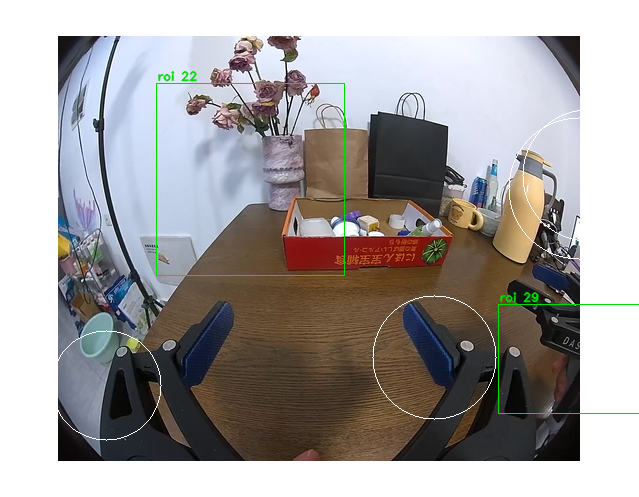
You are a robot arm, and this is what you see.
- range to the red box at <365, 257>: 345 mm
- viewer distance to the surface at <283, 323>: 254 mm
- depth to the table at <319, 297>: 298 mm
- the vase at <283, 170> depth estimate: 550 mm
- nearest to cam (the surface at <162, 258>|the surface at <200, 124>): the surface at <200, 124>
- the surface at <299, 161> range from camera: 569 mm
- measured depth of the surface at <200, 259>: 383 mm
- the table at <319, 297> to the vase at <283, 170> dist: 401 mm
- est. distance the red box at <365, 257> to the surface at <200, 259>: 341 mm
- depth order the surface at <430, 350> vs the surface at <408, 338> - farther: the surface at <408, 338>
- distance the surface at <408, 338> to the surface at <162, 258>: 1147 mm
